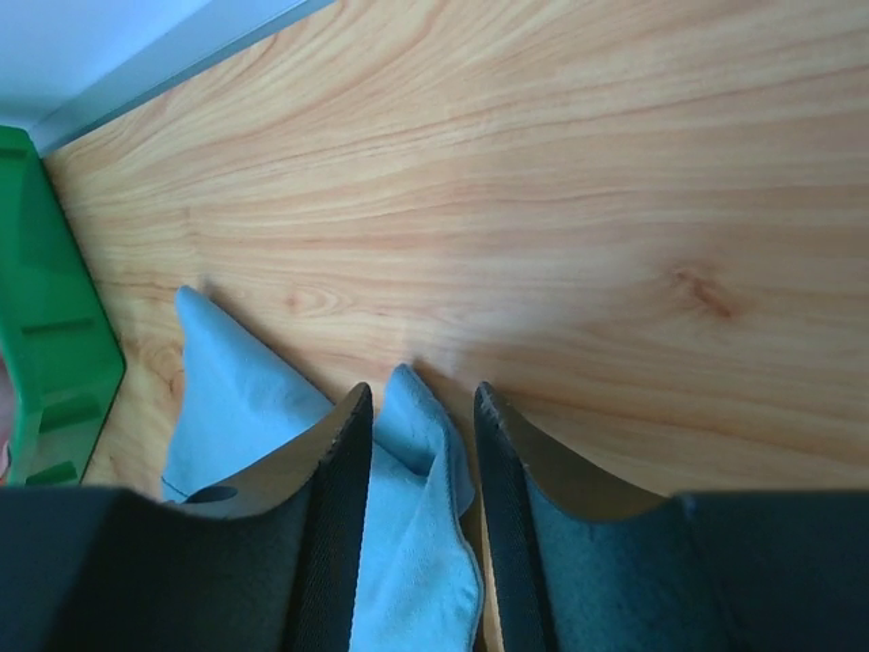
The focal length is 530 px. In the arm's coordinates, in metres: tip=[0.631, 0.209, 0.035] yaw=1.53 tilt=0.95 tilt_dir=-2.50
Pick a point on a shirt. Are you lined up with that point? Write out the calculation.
Shirt: at (408, 448)
Going straight down, the gripper lands at: (453, 385)
Offset right in the image ~ -0.014 m
Offset up in the image ~ -0.023 m
Image right, in the arm's axes = (cos(yaw), sin(yaw)) = (cos(1.53), sin(1.53)) = (0.041, 0.999)
Image up, in the arm's axes = (-sin(yaw), cos(yaw)) = (-0.999, 0.041)
Move = offset right * image right + offset up * image up = -0.014 * (0.041, 0.999) + (-0.023) * (-0.999, 0.041) = (0.022, -0.015) m
New position = tip + move = (0.631, 0.209) + (0.022, -0.015) = (0.653, 0.194) m
Distance to move = sqrt(0.022**2 + (-0.015)**2) = 0.027 m
Lined up (within 0.02 m)? 0.027 >= 0.02, so no
